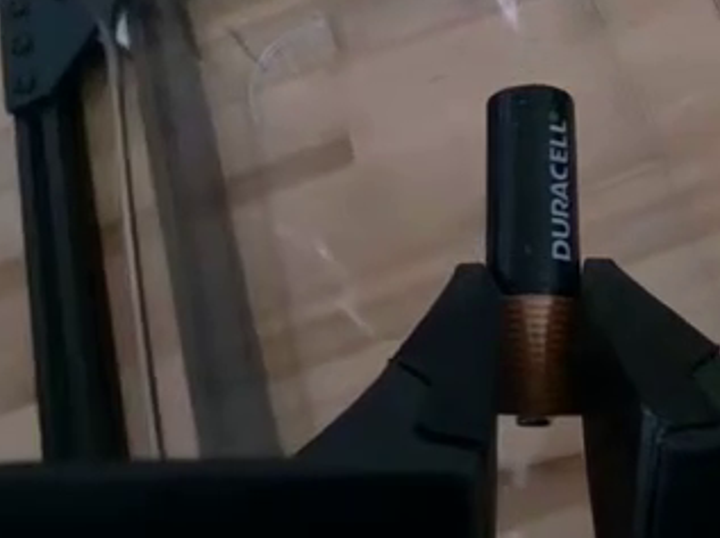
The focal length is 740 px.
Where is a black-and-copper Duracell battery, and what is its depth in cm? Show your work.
Pixel: (534, 259)
Endpoints: (533, 87), (533, 423)
Span in pixels = 423 - 87 = 336 px
Physical span: about 4.8 cm
Depth = focal length * physical span / span in pixels = 740 * 4.8 / 336 = 10.6 cm
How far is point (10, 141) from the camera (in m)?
0.318
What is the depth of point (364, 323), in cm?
25.9
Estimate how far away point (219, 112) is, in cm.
30.2
